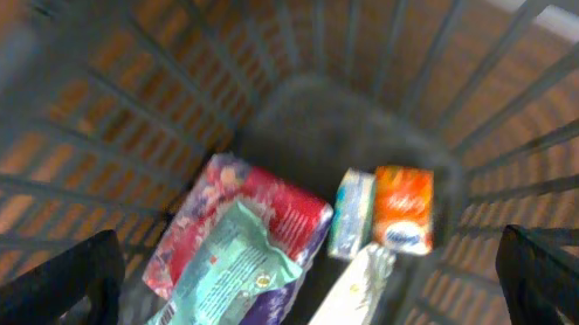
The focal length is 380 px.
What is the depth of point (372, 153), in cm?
39.2
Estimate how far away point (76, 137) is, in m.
0.23
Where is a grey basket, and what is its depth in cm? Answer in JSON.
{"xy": [484, 25], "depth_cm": 22.6}
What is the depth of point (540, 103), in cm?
24.6
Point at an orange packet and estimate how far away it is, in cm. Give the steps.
Position in the image: (404, 191)
Edge pixels: (402, 251), (404, 167)
Apparent span = √((404 - 402)² + (251 - 167)²) = 84 px
Real span ≈ 7.6 cm
Distance = focal length · real span / apparent span = 380 · 7.6 / 84 = 34.4 cm
